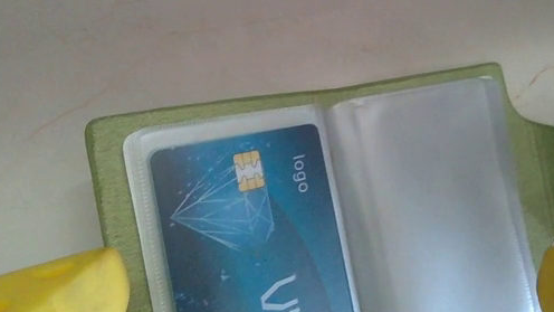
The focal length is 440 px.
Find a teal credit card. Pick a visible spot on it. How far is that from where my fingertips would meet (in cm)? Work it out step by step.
Where the fingertips would meet: at (331, 270), depth ≈ 9.4 cm
Teal credit card: at (263, 298), depth ≈ 12.5 cm
Ahead = object depth - fingertip depth = 12.5 - 9.4 = 3.1 cm
Right of the fingertips ≈ -1.9 cm
Down from the fingertips ≈ 2.0 cm
Distance = √(ahead² + right² + down²) = √(3.1² + (-1.9)² + 2.0²) = 4.1 cm
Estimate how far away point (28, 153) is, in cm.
13.4
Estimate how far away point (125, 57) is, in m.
0.145
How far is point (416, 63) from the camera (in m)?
0.176
